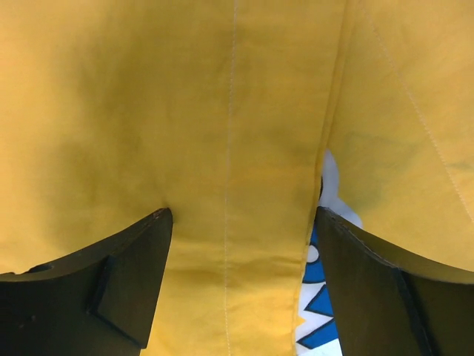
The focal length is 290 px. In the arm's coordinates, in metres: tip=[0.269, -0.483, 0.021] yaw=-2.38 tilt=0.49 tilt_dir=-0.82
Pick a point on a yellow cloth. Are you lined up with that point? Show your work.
Yellow cloth: pixel (222, 111)
Going straight down, the gripper lands at: (242, 215)
Error right in the image: about -0.008 m
Error up in the image: about 0.054 m
Image right, in the arm's axes = (cos(yaw), sin(yaw)) = (cos(-2.38), sin(-2.38)) = (-0.724, -0.690)
Image up, in the arm's axes = (-sin(yaw), cos(yaw)) = (0.690, -0.724)
Move = error right * image right + error up * image up = -0.008 * (-0.724, -0.690) + 0.054 * (0.690, -0.724) = (0.043, -0.034) m
Target = tip + move = (0.269, -0.483) + (0.043, -0.034) = (0.312, -0.517) m
Length of the move = sqrt(0.043^2 + (-0.034)^2) = 0.055 m
Lined up (within 0.02 m)? 0.055 >= 0.02, so no
